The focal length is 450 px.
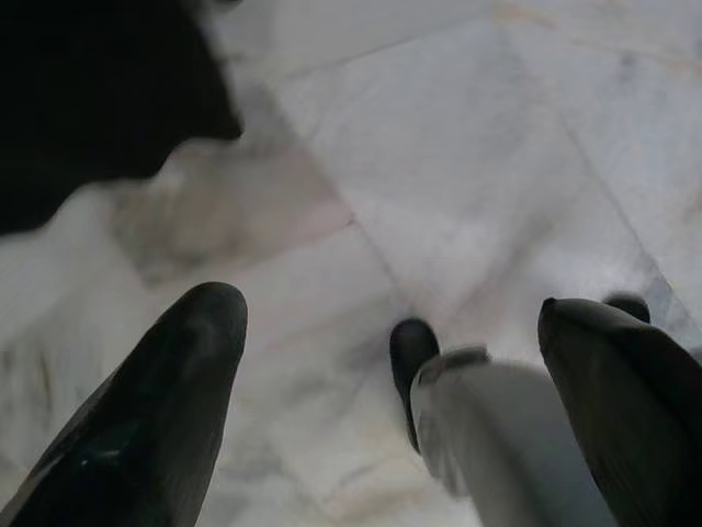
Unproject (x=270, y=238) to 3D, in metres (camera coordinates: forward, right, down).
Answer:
(0.627, -0.117, -0.034)

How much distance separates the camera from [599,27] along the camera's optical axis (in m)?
0.641

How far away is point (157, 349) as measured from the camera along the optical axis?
0.069m

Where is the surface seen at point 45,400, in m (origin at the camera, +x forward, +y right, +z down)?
(0.641, -0.444, 0.197)

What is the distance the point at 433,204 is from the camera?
63.2cm

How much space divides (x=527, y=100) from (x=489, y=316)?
1.029 feet

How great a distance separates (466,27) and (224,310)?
0.681m

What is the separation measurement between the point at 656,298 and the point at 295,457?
1.823 ft

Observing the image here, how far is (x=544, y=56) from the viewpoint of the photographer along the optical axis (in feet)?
2.100

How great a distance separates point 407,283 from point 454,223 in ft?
0.354

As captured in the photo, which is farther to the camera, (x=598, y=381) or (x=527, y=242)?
(x=527, y=242)

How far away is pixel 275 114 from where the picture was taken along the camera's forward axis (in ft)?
2.075

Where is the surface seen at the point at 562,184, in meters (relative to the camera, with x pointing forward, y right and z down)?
(0.633, 0.296, -0.111)

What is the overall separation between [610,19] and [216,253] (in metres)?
0.657

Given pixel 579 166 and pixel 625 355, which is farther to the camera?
pixel 579 166

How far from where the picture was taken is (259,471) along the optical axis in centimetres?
62.5

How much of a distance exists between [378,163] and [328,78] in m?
0.141

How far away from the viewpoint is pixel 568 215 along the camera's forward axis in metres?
0.633

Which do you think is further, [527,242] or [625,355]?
[527,242]

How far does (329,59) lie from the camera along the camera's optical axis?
0.637 metres

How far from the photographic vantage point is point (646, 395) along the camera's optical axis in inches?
2.57
